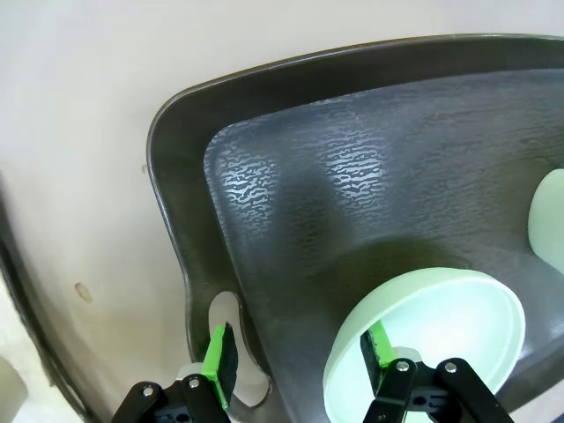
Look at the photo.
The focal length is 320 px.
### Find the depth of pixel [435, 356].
16cm

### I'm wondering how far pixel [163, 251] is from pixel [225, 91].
9cm

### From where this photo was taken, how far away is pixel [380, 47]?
13cm

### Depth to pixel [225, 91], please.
13cm

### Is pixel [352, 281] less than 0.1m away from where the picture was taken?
no

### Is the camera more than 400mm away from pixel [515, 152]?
no

